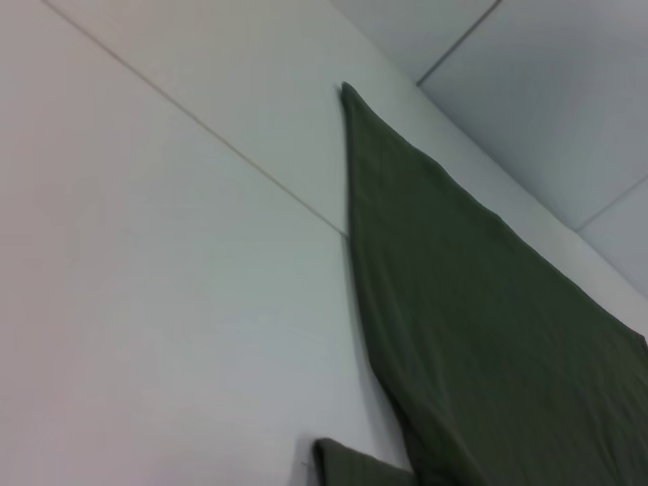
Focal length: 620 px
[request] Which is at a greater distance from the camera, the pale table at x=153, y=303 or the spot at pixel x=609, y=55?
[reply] The spot at pixel x=609, y=55, by depth.
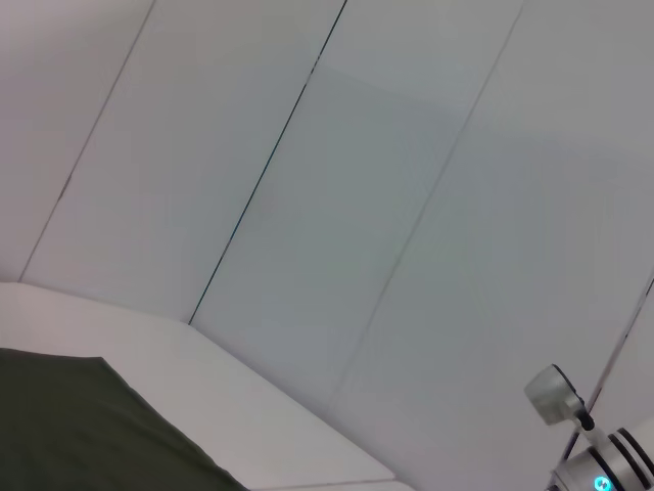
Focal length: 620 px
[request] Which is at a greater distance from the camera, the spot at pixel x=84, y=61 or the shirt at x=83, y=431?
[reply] The spot at pixel x=84, y=61, by depth.
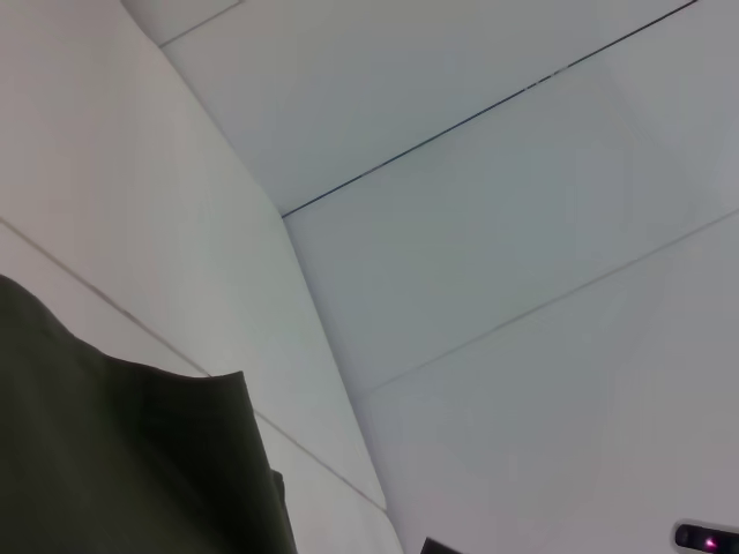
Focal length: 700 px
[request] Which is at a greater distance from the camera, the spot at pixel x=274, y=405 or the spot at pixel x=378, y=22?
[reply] The spot at pixel x=378, y=22, by depth.
